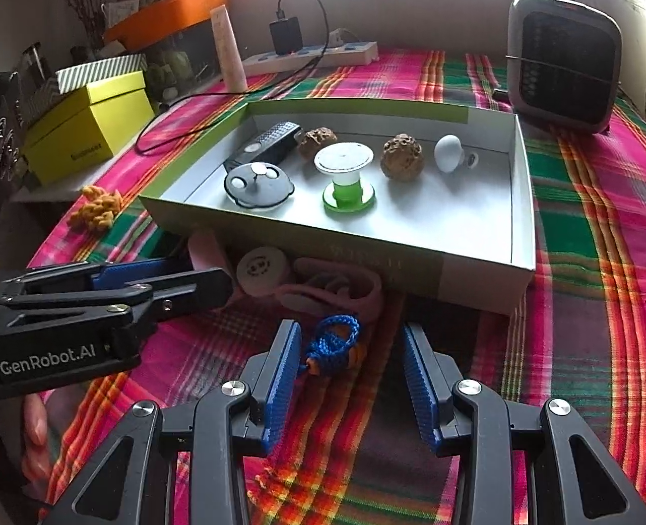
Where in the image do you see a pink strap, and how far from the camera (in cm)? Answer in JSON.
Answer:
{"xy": [350, 288], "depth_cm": 13.9}

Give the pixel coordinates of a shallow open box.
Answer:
(521, 236)

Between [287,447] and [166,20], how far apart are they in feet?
2.138

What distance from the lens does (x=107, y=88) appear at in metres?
0.338

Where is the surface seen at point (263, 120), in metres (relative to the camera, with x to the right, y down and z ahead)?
(-0.059, -0.136, 0.275)

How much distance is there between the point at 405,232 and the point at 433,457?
117 mm

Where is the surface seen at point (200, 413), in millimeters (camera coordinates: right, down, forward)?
(-32, 39, 69)

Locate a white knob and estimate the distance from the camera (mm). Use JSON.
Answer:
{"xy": [448, 152], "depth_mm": 179}

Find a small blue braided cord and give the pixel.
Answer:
(335, 341)

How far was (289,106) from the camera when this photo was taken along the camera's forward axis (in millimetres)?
251

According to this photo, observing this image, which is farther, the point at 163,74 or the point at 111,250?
the point at 163,74

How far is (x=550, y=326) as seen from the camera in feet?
0.379

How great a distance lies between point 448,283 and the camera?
0.125 m

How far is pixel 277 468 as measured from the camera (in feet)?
0.344

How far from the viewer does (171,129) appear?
0.371 m

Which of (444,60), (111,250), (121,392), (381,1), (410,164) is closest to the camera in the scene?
(121,392)

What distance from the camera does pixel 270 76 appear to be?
0.447 meters

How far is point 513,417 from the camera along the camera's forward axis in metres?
0.063

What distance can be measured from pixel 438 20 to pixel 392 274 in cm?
56.3

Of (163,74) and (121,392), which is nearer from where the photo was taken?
(121,392)

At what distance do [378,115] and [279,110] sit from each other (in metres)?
0.094
